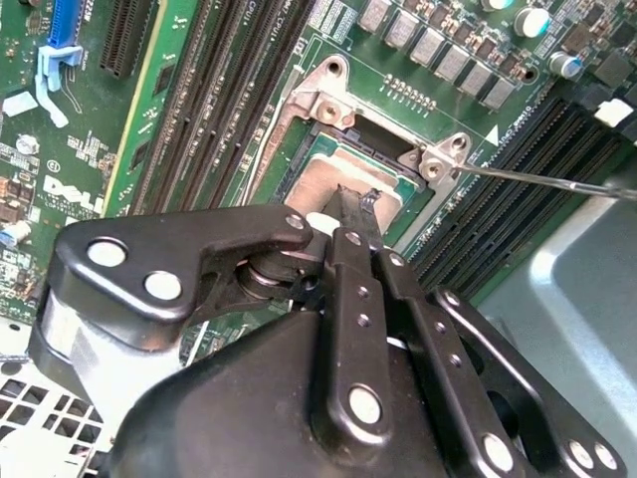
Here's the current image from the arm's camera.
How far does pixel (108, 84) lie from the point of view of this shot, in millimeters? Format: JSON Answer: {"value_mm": 142}
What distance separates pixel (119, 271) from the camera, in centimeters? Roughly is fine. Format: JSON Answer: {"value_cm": 7}
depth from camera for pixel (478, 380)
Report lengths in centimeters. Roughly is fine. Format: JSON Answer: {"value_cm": 8}
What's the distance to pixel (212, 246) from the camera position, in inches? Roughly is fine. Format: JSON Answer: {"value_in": 3}
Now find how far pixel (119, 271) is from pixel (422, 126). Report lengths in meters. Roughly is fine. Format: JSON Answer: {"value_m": 0.12}
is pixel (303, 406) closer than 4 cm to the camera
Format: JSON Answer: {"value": false}
